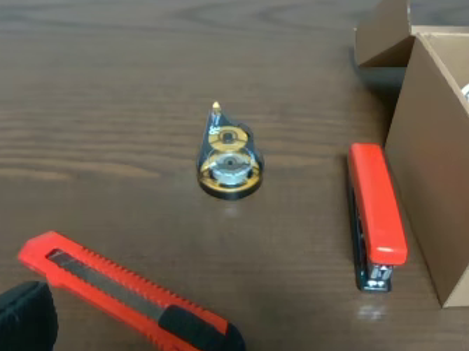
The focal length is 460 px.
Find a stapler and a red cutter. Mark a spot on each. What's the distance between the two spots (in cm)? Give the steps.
Stapler: pixel (378, 232), depth: about 24.0 cm
Red cutter: pixel (198, 339), depth: about 22.3 cm
Gap across the image: about 10.5 cm
Depth gap = 24.0 - 22.3 = 1.7 cm
Distance = sqrt(gap across the image^2 + depth gap^2) = sqrt(10.5^2 + 1.7^2) = 10.6 cm
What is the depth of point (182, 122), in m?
0.365
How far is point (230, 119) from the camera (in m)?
0.370
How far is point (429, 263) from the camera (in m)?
0.272
